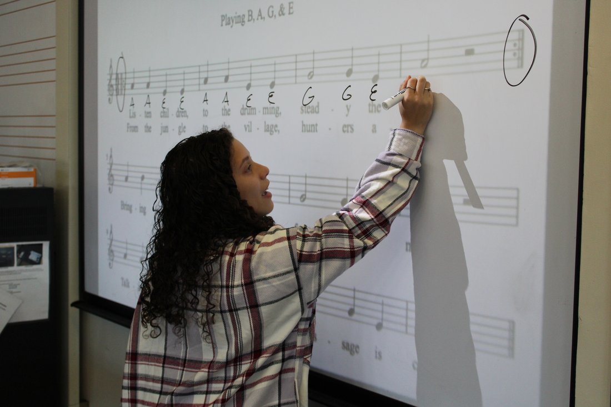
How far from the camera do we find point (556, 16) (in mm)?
947

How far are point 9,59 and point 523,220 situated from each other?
2.35 meters

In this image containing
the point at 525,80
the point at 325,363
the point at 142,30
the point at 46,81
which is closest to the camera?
the point at 525,80

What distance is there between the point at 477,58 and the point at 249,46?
26.3 inches

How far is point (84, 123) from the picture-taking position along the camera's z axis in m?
2.13

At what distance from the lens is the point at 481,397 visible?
1065 millimetres

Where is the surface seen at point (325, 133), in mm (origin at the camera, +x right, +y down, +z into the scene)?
(49, -168, 1308)

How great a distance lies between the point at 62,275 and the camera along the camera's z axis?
87.2 inches

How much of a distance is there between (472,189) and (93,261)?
158 centimetres

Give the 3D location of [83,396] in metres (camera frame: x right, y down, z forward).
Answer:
(-0.91, 0.79, 2.24)

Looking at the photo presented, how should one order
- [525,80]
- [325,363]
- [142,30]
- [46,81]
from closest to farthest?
[525,80], [325,363], [142,30], [46,81]

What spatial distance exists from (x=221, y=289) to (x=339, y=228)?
0.26 m

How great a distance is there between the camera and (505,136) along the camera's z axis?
1.02 meters

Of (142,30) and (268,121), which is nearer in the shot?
(268,121)

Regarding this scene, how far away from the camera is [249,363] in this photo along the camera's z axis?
1.08m

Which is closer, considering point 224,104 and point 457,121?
point 457,121

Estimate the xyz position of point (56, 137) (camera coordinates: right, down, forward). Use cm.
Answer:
(-100, -26, 219)

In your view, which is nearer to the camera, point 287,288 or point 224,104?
point 287,288

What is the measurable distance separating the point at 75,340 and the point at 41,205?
1.88ft

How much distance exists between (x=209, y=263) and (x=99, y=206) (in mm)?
1177

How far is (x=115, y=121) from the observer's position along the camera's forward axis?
1967mm

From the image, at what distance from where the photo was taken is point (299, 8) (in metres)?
1.35

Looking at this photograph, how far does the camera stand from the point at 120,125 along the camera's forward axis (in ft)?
6.37
